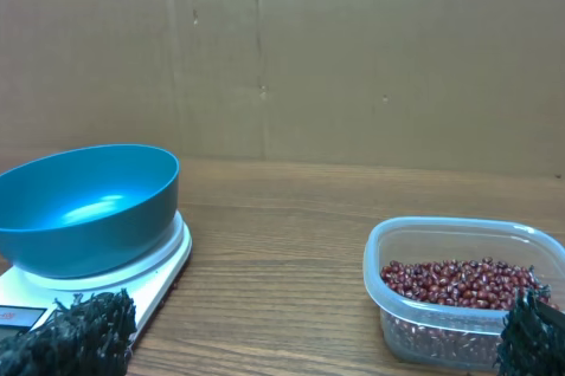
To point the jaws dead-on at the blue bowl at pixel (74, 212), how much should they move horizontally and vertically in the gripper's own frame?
left by 26.4 centimeters, down by 13.4 centimeters

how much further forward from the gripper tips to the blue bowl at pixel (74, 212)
27.6 centimeters

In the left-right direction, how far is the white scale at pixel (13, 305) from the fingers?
left by 25.8 centimeters

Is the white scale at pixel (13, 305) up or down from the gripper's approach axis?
down

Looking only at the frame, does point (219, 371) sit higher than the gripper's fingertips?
no

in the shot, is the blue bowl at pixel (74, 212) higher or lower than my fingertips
higher

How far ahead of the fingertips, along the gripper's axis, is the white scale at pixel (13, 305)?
16.9 centimeters

